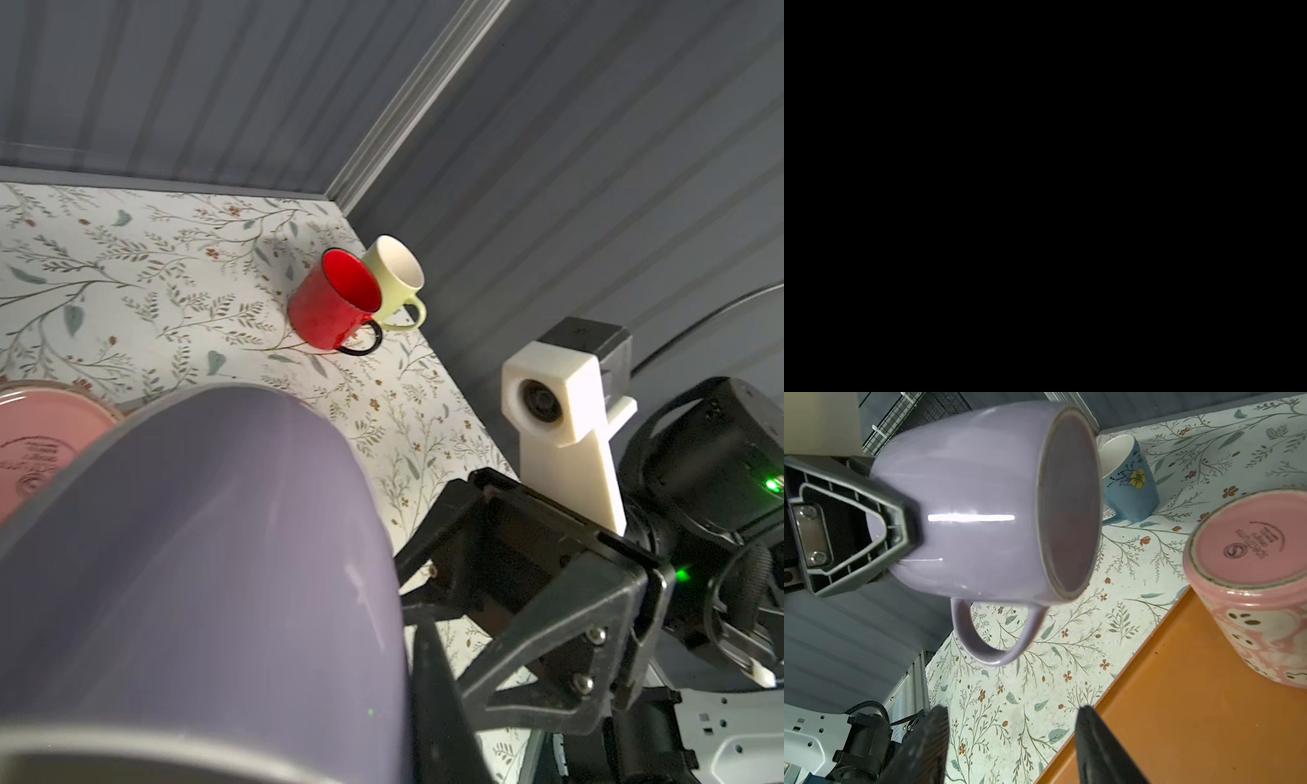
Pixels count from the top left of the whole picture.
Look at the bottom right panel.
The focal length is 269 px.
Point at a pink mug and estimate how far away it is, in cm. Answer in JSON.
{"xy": [1290, 589], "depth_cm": 14.0}
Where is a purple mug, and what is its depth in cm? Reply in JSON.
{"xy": [983, 498], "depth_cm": 9.1}
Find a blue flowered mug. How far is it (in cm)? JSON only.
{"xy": [1128, 473], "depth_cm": 35.4}
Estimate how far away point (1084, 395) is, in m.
0.67
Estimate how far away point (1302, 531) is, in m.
0.15
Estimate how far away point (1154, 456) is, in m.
0.47
